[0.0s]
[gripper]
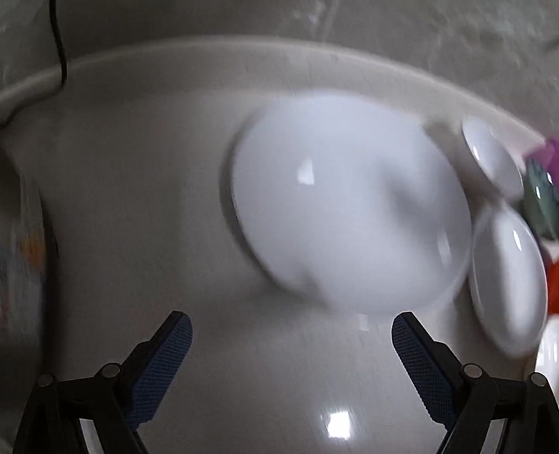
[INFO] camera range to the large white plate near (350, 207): 236 mm
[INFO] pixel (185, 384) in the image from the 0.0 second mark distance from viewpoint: 163 mm
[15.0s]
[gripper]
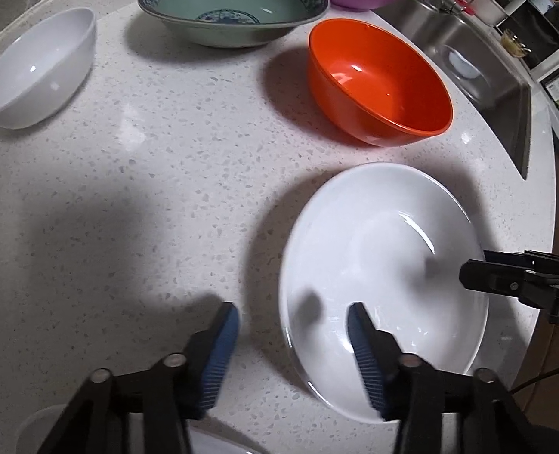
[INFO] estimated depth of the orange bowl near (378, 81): 223 mm
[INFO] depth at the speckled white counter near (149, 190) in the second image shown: 153 mm
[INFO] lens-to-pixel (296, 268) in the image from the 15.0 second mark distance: 145 mm
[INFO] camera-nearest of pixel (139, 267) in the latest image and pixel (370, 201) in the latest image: pixel (139, 267) in the latest image
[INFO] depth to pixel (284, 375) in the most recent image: 134 mm
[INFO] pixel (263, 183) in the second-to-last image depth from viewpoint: 228 mm
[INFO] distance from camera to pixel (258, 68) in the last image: 206 mm
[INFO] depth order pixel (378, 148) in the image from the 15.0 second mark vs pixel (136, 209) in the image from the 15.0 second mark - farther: pixel (378, 148) in the image from the 15.0 second mark
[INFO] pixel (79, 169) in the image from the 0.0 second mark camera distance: 220 mm
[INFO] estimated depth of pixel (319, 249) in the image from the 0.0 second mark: 213 mm
